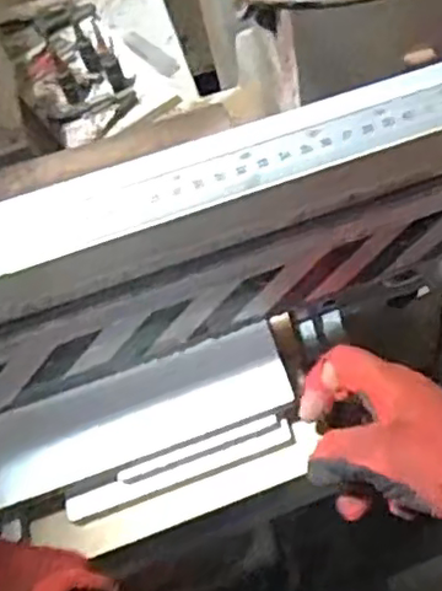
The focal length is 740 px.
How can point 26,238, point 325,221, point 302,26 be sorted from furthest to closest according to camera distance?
point 302,26
point 325,221
point 26,238

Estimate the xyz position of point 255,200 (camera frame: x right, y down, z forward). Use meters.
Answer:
(0.016, -0.043, 0.330)

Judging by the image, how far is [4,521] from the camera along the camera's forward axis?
18.69 inches

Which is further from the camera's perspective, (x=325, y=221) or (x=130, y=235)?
(x=325, y=221)

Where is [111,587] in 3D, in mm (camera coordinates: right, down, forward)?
(-56, 153, 436)

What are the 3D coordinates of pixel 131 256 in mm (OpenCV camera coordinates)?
(-39, -19, 339)

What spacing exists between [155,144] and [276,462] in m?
0.246

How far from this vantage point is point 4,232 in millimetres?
326

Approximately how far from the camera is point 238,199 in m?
0.326

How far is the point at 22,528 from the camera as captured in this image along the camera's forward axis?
0.475 m

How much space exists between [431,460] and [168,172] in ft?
0.626

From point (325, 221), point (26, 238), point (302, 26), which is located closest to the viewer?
point (26, 238)

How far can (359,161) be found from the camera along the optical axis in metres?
0.325

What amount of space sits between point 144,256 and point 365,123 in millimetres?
117

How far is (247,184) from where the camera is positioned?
323mm

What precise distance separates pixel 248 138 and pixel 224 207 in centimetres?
3.2

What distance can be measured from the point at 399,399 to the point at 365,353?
0.149 ft

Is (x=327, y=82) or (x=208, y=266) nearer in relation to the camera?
(x=208, y=266)

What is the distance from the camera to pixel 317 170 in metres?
0.323

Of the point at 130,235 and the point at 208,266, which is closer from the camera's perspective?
the point at 130,235

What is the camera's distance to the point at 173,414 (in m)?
0.473

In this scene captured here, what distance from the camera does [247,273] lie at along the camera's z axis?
382 mm

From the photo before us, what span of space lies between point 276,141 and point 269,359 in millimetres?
186
